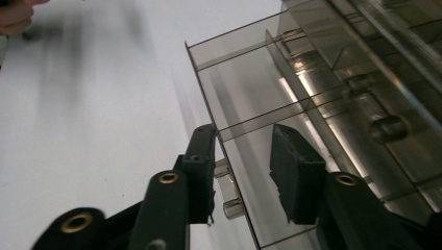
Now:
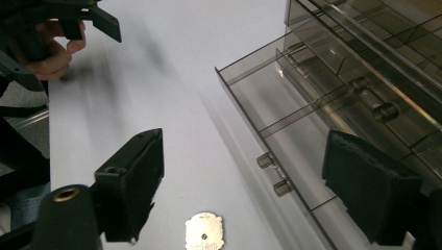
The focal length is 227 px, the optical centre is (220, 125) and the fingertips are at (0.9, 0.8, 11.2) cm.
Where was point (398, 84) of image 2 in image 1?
[417, 92]
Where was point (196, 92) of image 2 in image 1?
[170, 72]
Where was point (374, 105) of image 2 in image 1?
[374, 117]
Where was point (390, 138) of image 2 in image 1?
[390, 164]
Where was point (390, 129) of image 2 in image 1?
[391, 154]
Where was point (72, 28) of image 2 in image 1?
out of view
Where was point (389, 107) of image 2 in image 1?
[394, 123]
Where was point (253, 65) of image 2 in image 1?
[236, 48]
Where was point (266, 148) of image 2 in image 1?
[223, 153]
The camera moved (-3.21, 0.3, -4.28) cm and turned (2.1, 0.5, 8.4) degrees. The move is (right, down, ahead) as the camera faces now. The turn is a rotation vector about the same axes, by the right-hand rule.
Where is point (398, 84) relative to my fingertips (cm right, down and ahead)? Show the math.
Same point in image 1: (417, 92)
Lens distortion: small
Corrected for the turn = (417, 92) rotated by (-2.1, -0.5, -8.4) degrees = (406, 73)
Disparity in y = 73 - 84 = -11 px
Pixels from centre = 73 - 125 = -52 px
Depth = (focal length * move down - pixels from centre * move ahead) / disparity = (227 * 0.3 - (-52) * (-4.28)) / (-11) = (68.1 - 222.56) / (-11) = -154.46 / (-11) = 14.0 cm
Right of the camera ≈ 11.1 cm
Down from the camera ≈ -2.6 cm
From the fingertips = (right, down, depth) - fingertips = (11.1, -2.6, 14.0) - (0.9, 0.8, 11.2) = (10.2, -3.4, 2.8) cm
Between the fingers? no
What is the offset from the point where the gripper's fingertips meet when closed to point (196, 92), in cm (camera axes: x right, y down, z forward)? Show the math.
Same point in image 1: (170, 72)
Lens distortion: small
Corrected for the turn = (170, 72) rotated by (-2.1, -0.5, -8.4) degrees = (162, 89)
Disparity in x = 162 - 196 = -34 px
Pixels from centre = 162 - 220 = -58 px
Depth = (focal length * move right - pixels from centre * move ahead) / disparity = (227 * (-3.21) - (-58) * (-4.28)) / (-34) = (-728.67 - 248.24) / (-34) = -976.91 / (-34) = 28.7 cm
Right of the camera = (x - centre x) * depth / focal length = (196 - 220) * 28.7 / 227 = -3.0 cm
Down from the camera = (y - centre y) * depth / focal length = (92 - 125) * 28.7 / 227 = -4.2 cm
From the fingertips = (right, down, depth) - fingertips = (-3.0, -4.2, 28.7) - (0.9, 0.8, 11.2) = (-3.9, -5.0, 17.5) cm
Between the fingers? no
